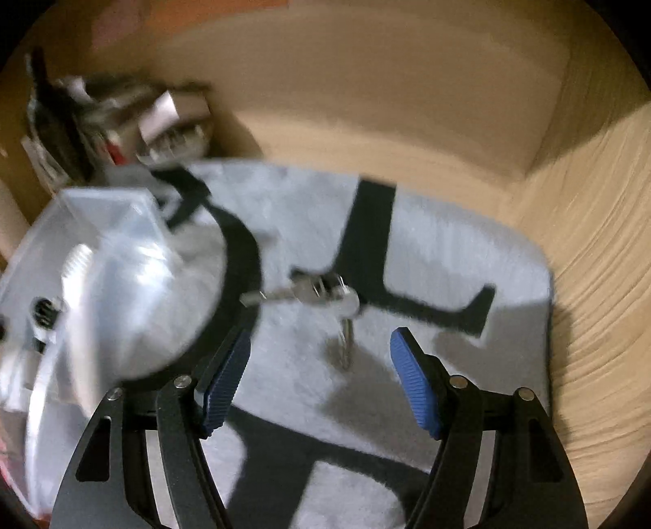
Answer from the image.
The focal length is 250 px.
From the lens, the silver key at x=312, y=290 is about 188 mm away.
